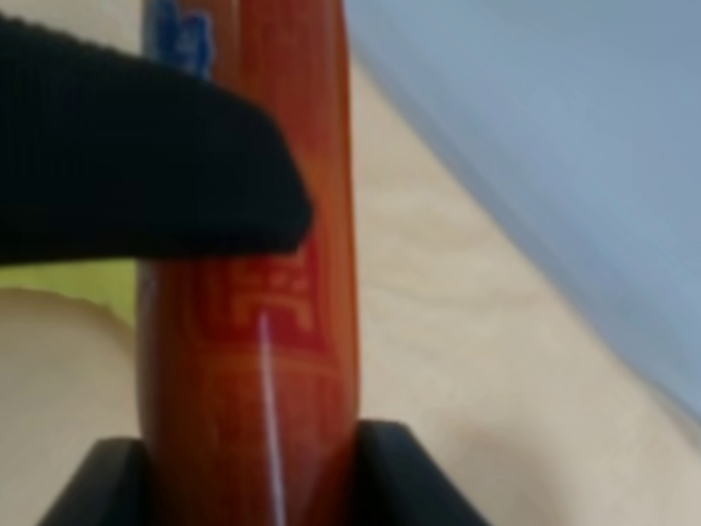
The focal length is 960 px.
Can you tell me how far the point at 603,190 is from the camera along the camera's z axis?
1.452 ft

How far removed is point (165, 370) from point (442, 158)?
379 millimetres

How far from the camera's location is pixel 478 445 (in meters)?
0.408

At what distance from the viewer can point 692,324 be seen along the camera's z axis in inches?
17.74

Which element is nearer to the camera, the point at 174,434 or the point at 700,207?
the point at 174,434

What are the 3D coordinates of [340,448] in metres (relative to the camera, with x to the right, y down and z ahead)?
(-0.001, 0.020, 0.101)

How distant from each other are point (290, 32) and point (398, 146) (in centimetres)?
36.1

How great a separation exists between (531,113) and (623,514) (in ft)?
0.596

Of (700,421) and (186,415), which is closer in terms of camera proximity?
(186,415)

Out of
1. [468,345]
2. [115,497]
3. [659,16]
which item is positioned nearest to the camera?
[115,497]

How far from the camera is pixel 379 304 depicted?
1.380 feet

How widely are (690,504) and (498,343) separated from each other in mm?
109

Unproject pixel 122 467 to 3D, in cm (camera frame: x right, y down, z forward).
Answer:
(-2.4, 2.1, 9.9)

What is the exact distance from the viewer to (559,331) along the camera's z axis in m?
0.448

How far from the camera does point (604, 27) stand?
0.389m

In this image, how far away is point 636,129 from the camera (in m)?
0.410

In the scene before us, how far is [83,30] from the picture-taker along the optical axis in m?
0.431

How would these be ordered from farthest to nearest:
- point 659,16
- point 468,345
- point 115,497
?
1. point 468,345
2. point 659,16
3. point 115,497

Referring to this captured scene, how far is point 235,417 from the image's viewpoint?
9.6 cm

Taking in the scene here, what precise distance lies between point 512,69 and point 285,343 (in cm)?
36.3

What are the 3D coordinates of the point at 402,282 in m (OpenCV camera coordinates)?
(0.023, 0.009, 0.430)

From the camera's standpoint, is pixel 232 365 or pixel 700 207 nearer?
pixel 232 365
